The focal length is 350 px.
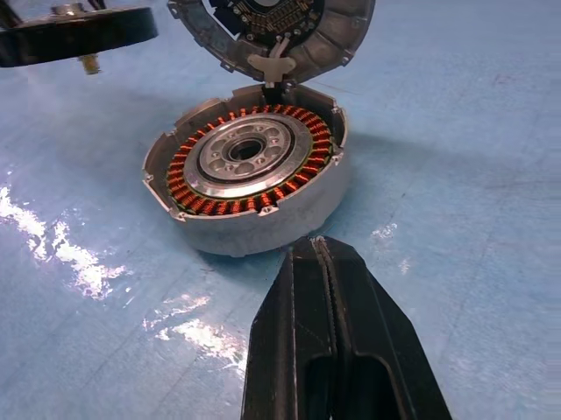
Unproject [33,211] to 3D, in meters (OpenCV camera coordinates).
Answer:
(-0.160, 0.000, 0.225)

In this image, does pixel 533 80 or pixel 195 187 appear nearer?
pixel 195 187

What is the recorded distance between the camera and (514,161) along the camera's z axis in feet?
0.520

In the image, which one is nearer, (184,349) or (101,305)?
(184,349)

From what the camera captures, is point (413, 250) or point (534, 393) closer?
point (534, 393)

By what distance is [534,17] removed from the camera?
0.230 m

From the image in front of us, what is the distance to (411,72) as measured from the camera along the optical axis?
223 mm

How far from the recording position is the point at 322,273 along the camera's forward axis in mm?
80

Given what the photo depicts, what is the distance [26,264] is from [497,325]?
228mm

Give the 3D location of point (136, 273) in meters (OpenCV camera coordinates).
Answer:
(-0.069, 0.031, 0.170)

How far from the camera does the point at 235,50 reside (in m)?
0.176

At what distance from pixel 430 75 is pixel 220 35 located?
13.3cm

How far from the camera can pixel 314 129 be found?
0.168 meters

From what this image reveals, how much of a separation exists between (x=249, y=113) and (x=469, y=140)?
0.115 metres

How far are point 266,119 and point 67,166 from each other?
16.7 cm

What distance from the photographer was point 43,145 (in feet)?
0.924

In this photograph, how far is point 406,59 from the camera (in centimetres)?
23.5

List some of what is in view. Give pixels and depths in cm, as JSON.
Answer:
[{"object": "lid", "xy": [273, 30], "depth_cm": 16.4}]
